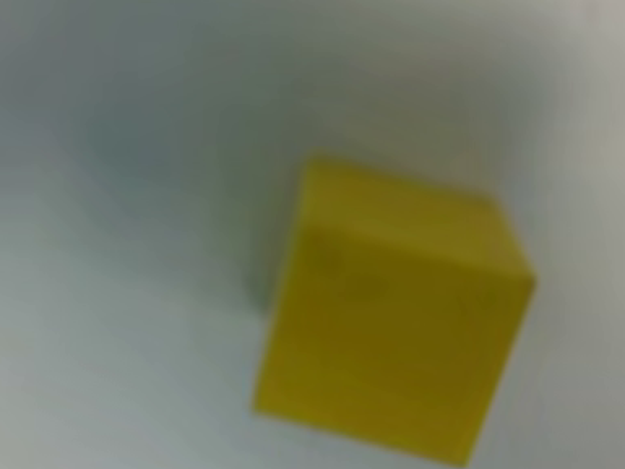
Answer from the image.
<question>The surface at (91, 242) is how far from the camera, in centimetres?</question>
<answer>17.4 centimetres</answer>
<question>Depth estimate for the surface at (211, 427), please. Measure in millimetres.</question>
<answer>184 millimetres</answer>
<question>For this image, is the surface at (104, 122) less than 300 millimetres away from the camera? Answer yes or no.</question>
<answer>yes</answer>
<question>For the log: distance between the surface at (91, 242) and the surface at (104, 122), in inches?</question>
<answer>0.9 inches</answer>
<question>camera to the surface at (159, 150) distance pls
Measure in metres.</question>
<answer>0.167 metres</answer>
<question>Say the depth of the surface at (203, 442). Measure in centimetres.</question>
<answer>18.6 centimetres</answer>
